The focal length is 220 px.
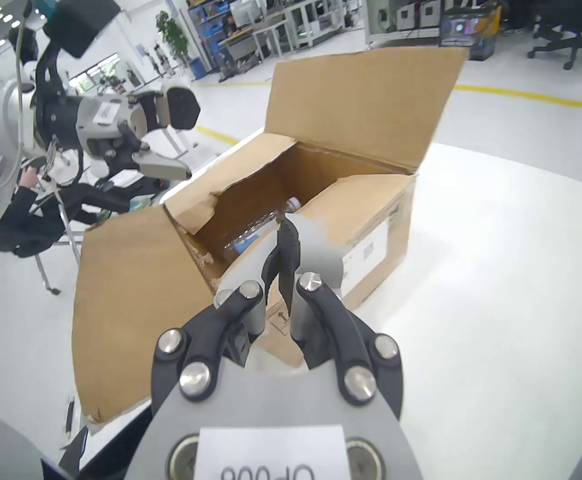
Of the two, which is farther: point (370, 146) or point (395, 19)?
point (395, 19)

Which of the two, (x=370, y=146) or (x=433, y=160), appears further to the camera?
(x=433, y=160)

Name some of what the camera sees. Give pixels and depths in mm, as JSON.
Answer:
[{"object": "potted plant", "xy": [170, 27], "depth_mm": 4597}]

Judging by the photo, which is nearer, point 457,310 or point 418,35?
point 457,310

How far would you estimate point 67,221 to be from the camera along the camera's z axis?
1.432 meters

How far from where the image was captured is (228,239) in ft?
1.435

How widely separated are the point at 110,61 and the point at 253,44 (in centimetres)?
324.6

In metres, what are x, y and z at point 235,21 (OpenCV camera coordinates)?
(-1.071, -4.439, 4.340)

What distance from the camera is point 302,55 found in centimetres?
388.8

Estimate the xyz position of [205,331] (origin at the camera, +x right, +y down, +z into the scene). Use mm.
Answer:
(-26, 32, 69)

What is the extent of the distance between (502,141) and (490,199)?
1.366 m

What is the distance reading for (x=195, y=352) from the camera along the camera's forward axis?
63 millimetres

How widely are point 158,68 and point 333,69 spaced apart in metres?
6.828

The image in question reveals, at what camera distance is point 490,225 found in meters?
0.321

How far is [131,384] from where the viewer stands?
0.153m

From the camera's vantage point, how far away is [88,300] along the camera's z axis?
21.4 centimetres

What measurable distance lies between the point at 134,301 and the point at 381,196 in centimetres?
27.3

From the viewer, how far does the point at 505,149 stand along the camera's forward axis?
115.7 cm
